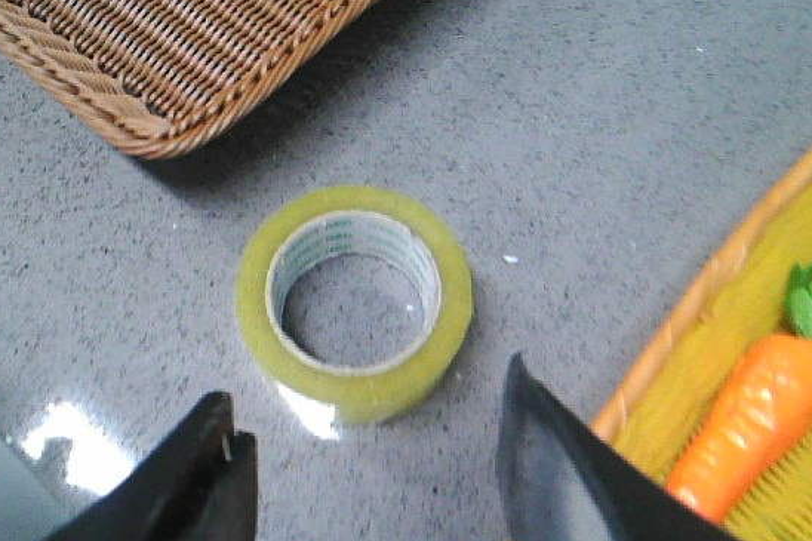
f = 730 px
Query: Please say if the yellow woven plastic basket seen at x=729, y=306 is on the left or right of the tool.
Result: Right, judging by the image.
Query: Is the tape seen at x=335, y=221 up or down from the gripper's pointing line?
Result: For pointing at the tape seen at x=335, y=221, the required vertical shift in the tool frame is down.
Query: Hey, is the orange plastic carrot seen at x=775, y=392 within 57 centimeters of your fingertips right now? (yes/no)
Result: Yes.
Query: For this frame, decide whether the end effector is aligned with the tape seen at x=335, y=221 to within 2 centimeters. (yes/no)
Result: No.
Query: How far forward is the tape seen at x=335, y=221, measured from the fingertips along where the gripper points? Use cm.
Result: About 24.1 centimeters, forward only.
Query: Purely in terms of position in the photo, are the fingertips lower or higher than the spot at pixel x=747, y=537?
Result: In the photo, the fingertips appear higher than the spot at pixel x=747, y=537.
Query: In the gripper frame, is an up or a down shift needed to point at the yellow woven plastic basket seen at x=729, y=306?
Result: For pointing at the yellow woven plastic basket seen at x=729, y=306, the required vertical shift in the tool frame is down.
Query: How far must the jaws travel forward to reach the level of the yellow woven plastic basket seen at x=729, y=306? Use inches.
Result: The yellow woven plastic basket seen at x=729, y=306 is 8.3 inches ahead.
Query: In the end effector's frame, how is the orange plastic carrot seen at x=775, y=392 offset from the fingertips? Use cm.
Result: In the gripper's own frame, the offset from the fingertips to the orange plastic carrot seen at x=775, y=392 is 18.0 centimeters right, 10.6 centimeters down and 18.4 centimeters forward.
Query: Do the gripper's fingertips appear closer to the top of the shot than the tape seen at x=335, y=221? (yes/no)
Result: No.
